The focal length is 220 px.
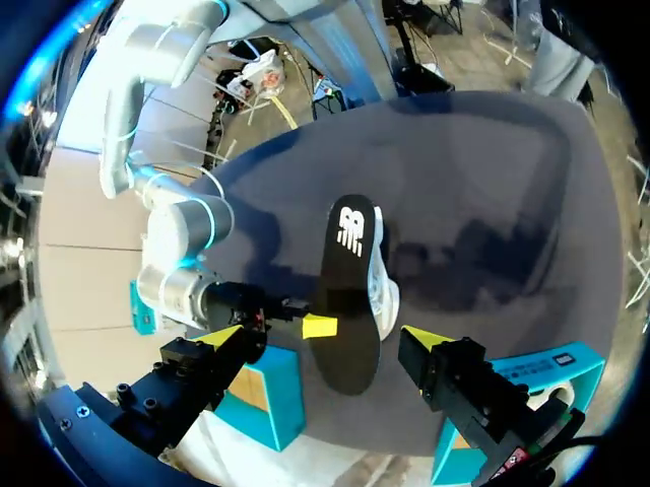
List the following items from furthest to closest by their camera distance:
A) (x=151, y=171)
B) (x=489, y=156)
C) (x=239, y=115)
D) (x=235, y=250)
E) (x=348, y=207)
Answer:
(x=239, y=115), (x=235, y=250), (x=151, y=171), (x=489, y=156), (x=348, y=207)

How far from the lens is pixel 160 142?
148.6 cm

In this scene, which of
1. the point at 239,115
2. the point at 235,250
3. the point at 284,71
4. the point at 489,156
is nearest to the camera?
the point at 489,156

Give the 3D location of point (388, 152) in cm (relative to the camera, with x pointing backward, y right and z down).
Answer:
(-44.5, 15.0, -22.2)

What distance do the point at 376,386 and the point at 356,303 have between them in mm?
340

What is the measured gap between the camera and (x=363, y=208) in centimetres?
25.5

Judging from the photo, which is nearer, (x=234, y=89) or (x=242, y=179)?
(x=242, y=179)

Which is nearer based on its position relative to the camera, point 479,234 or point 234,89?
point 479,234

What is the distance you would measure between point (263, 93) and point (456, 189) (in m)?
2.16

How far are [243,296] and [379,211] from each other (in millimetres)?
321

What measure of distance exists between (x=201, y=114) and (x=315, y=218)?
8.323ft

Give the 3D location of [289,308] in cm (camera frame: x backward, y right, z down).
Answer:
(-27.6, -4.4, 8.0)

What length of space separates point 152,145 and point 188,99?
0.78 m

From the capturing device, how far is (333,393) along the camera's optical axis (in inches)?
18.68

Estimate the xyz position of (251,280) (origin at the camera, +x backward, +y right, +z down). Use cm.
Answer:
(-61.9, -21.7, 9.6)

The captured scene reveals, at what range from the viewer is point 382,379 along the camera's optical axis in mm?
423

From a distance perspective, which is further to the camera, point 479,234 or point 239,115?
point 239,115

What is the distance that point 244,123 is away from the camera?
187.6cm

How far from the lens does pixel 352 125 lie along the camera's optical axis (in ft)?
1.60

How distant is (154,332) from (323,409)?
1.47 meters

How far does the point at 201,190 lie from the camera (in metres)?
0.79

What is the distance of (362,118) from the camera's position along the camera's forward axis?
1.566ft

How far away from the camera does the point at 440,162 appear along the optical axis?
39.0cm
